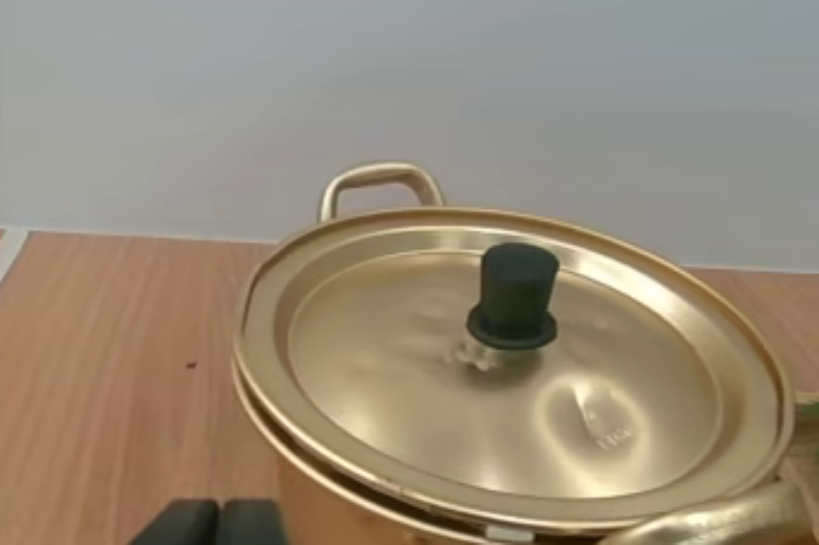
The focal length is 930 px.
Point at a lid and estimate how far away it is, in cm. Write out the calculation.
Position in the image: (510, 370)
Opposite edges: (252, 278), (772, 466)
Size in pixels = √((772 - 252)² + (466 - 278)²) = 553 px
True size ≈ 16.4 cm
Depth = focal length × true size / size in pixels = 930 × 16.4 / 553 = 27.6 cm
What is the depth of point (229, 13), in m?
0.434
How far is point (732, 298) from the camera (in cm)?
47.2
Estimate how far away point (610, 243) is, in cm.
34.1
